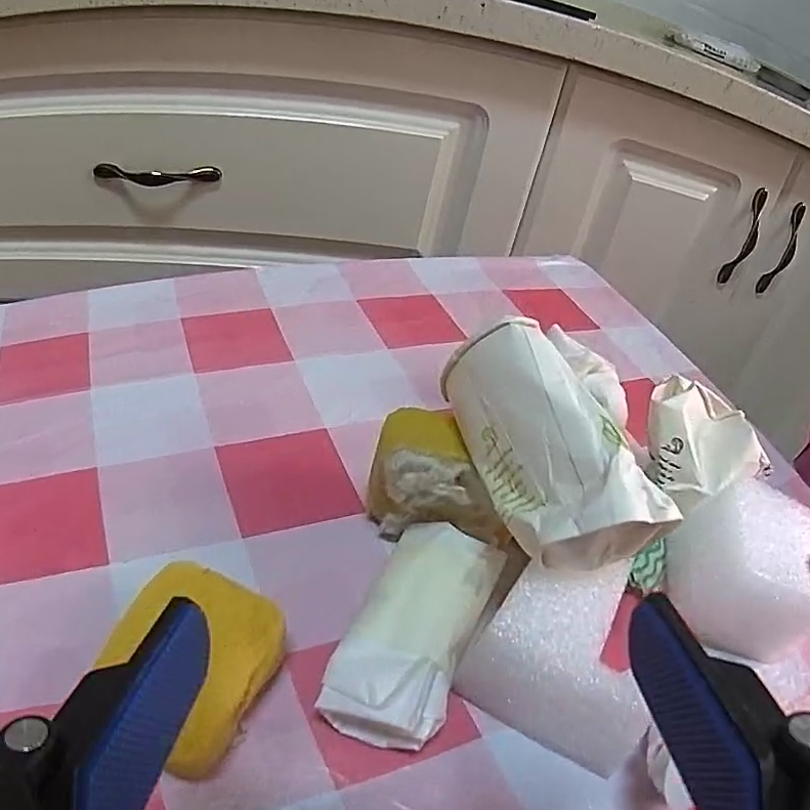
If you covered the half of the photo that doesn't show the yellow sponge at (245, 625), which half would stay visible, right or left?
[A] left [B] right
Answer:
[A]
Panning a tight window horizontally from the white wrapper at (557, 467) toward the yellow sponge: is that a pan to the left or right?
[A] right [B] left
Answer:
[B]
In an unaltered print of this photo, which half, right or left, should you tell a friend to check for the white wrapper?
[A] right [B] left
Answer:
[A]
With y growing downward, would a filter keeping objects whose y is greater than the y of the white wrapper keep the yellow sponge?
[A] no [B] yes
Answer:
[B]
